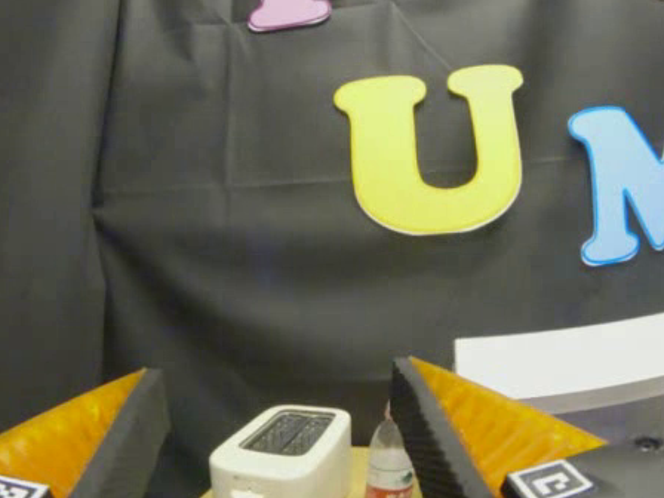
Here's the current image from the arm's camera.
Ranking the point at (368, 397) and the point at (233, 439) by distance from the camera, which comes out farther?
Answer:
The point at (368, 397).
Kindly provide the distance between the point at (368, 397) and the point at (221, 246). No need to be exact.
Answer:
16 inches.
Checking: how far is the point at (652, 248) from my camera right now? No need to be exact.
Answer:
29 inches.
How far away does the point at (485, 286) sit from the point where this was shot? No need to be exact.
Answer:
31 inches.
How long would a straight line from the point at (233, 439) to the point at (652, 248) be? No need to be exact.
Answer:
30 inches.
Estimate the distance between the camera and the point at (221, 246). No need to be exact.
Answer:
32 inches.
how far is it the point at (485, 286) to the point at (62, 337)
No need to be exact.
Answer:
29 inches.
